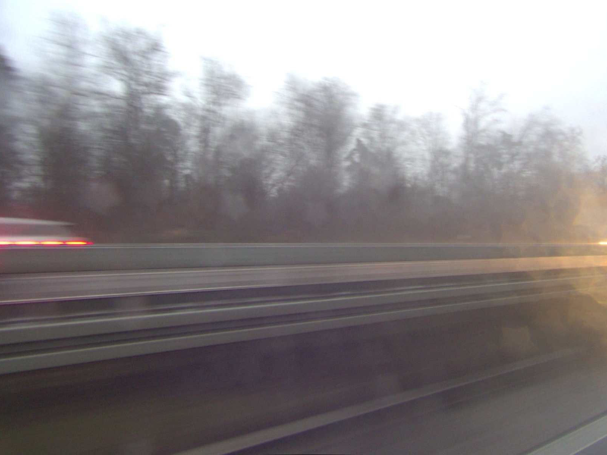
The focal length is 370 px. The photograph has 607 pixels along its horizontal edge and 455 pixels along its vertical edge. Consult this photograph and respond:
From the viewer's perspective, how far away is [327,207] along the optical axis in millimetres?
33456

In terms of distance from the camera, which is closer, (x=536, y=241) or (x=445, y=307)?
(x=445, y=307)

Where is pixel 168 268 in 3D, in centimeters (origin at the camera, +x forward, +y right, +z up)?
(321, -115, -34)

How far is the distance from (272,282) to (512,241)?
165 inches

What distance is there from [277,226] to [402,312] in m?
27.3

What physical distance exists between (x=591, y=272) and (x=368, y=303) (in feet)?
17.5

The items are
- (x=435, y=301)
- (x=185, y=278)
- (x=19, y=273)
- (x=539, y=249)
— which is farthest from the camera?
(x=539, y=249)

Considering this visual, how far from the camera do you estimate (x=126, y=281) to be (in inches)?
128

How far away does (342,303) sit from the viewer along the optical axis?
388 centimetres

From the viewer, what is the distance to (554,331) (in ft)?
16.2

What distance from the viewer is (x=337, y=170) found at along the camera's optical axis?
3309cm

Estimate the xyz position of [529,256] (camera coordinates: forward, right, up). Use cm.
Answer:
(588, 360, -45)

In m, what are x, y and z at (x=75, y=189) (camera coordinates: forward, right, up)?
(8.95, -5.39, 0.85)

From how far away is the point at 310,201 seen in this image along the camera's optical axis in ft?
106

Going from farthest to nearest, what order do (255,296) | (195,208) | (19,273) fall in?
1. (195,208)
2. (255,296)
3. (19,273)

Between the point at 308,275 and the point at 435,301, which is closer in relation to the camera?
the point at 308,275

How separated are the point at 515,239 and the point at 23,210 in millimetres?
10018

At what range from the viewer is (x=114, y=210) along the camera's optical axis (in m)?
9.30

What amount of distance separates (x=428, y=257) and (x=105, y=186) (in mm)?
7936

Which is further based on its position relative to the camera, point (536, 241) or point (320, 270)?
point (536, 241)

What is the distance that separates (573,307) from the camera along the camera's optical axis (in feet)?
19.5

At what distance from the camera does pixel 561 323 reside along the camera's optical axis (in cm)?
525

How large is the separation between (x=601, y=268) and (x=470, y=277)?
316 cm
